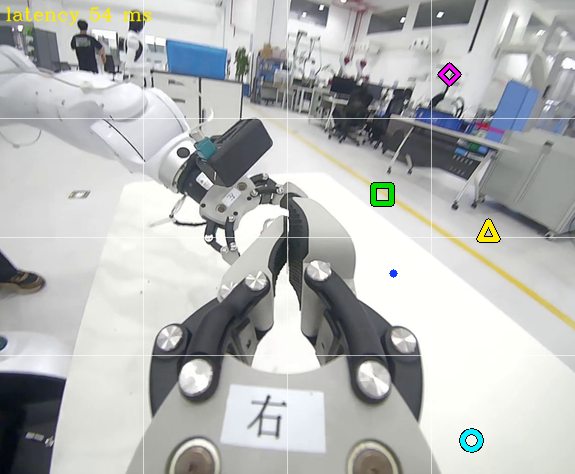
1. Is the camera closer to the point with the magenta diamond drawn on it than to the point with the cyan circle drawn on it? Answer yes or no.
No
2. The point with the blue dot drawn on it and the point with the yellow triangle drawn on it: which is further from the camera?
The point with the yellow triangle drawn on it
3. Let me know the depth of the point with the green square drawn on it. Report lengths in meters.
Roughly 2.69 meters
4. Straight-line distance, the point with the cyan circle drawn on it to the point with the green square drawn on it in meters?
Roughly 2.70 meters
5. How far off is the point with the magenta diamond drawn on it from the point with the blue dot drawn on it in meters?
Roughly 4.52 meters
